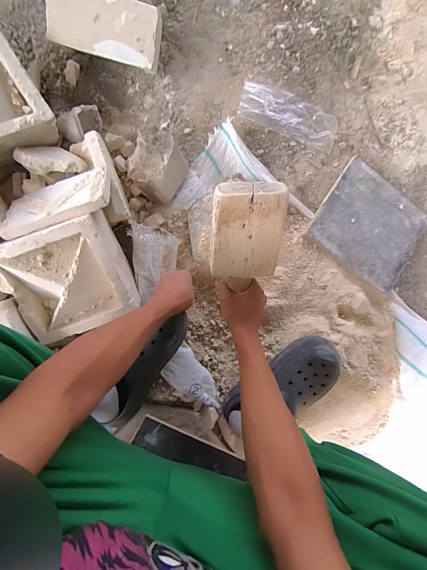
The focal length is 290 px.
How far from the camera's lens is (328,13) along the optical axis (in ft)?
2.22

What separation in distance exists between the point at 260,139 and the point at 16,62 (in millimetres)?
483

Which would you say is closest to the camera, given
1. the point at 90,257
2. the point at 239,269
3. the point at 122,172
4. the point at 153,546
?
the point at 153,546

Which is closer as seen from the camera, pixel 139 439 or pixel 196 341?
pixel 139 439

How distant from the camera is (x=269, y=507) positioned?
1.050 feet

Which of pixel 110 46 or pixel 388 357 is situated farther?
pixel 388 357

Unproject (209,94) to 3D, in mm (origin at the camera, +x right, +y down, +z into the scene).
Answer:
(-8, -439, 674)

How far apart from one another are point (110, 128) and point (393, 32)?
716mm

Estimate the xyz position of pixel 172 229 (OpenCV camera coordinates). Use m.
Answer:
(-0.090, -0.123, 0.644)

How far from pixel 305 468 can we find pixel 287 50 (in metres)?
0.82

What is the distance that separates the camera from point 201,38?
26.07 inches

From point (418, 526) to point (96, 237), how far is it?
22.13 inches

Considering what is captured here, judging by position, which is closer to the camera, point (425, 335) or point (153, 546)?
point (153, 546)

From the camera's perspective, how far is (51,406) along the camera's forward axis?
26.8 centimetres

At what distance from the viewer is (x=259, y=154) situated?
2.212ft

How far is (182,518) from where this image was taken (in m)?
0.33

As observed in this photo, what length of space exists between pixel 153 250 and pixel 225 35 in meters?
0.52

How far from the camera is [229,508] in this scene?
0.37m

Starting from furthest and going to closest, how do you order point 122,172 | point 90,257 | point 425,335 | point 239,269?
1. point 425,335
2. point 122,172
3. point 90,257
4. point 239,269

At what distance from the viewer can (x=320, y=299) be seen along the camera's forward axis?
2.139 ft

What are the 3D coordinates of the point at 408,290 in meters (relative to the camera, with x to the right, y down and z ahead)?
(0.480, 0.014, 0.722)

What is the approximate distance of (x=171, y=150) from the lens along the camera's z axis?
56.9 centimetres

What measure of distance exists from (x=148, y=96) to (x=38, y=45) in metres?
0.24
